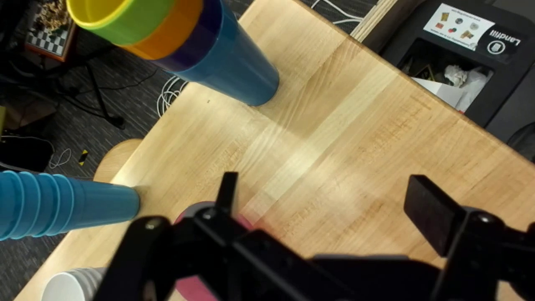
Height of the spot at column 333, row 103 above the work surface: 0.0cm
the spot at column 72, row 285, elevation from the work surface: 11.2cm
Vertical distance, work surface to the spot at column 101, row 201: 7.4cm
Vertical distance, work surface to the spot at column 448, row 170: 0.0cm
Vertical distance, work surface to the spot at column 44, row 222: 14.1cm
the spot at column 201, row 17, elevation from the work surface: 18.5cm
